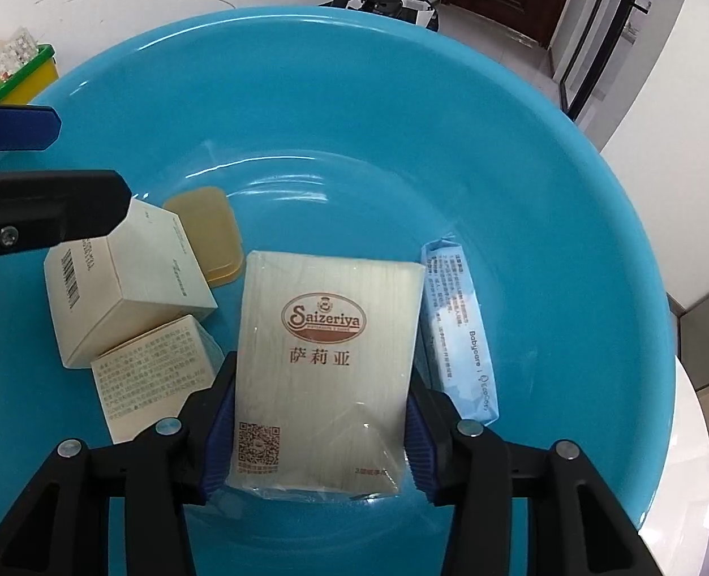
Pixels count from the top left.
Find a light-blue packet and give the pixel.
<458, 329>
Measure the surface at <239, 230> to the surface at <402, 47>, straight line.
Around 15.6 cm
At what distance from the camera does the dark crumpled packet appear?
I can't tell, because I don't see any dark crumpled packet.
